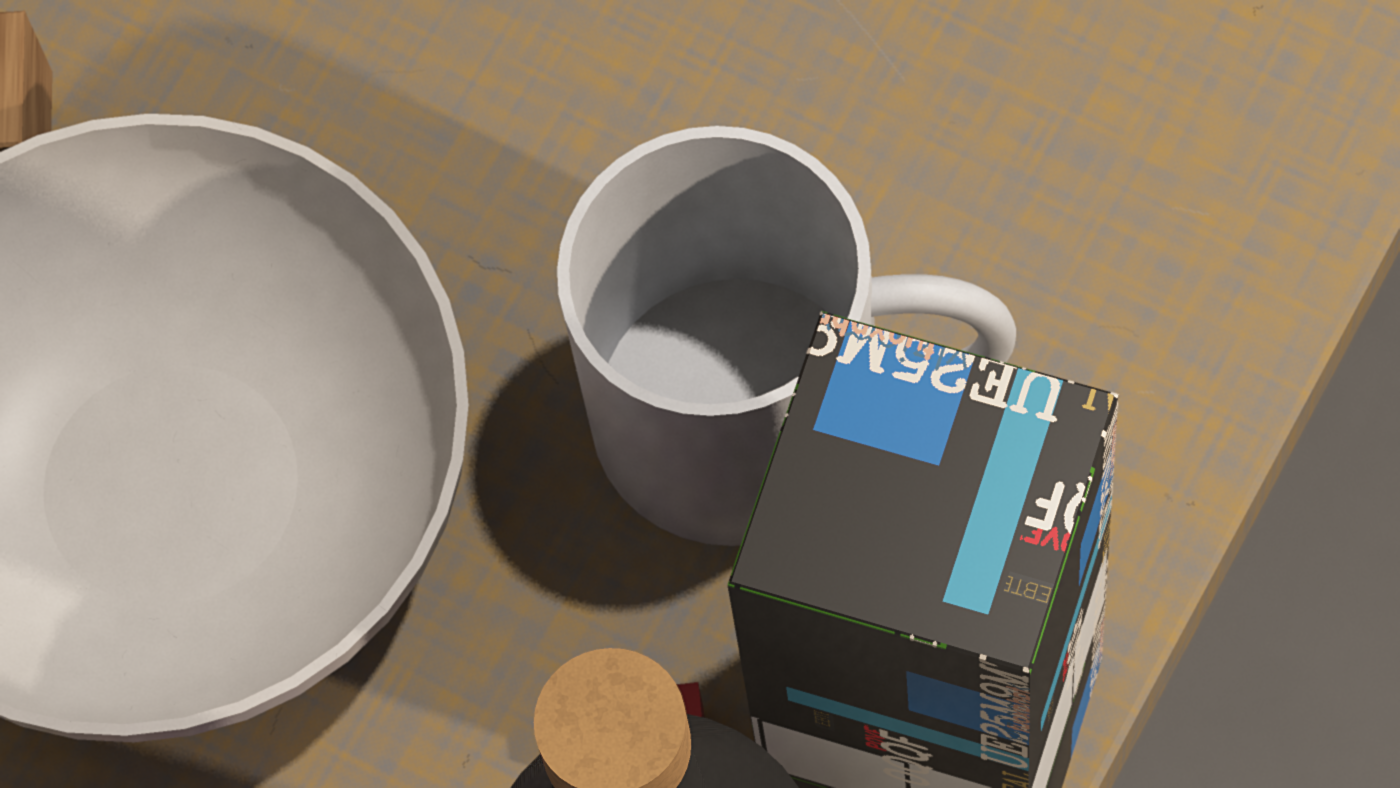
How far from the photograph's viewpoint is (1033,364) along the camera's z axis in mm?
1239

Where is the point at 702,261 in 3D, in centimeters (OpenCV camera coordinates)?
(0.1, -3.6, 123.6)

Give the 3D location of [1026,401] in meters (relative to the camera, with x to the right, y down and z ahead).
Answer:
(0.074, 0.002, 1.026)

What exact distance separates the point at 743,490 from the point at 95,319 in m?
0.195

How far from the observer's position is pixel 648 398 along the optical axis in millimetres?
1138

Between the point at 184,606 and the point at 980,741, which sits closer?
the point at 980,741

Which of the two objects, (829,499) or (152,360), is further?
(152,360)

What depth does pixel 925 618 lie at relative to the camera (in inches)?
39.72

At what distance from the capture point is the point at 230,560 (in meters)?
1.229

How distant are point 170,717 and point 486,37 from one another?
0.224 metres

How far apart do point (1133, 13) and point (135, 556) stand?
316 mm

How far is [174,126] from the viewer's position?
1.221m

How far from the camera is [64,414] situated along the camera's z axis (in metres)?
1.247

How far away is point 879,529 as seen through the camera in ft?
3.337

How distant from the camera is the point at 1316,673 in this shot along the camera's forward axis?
2080mm

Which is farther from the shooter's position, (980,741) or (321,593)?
(321,593)

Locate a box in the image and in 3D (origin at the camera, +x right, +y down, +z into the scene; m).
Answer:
[926,567], at (0.050, 0.039, 1.013)

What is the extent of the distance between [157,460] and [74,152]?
8.7cm
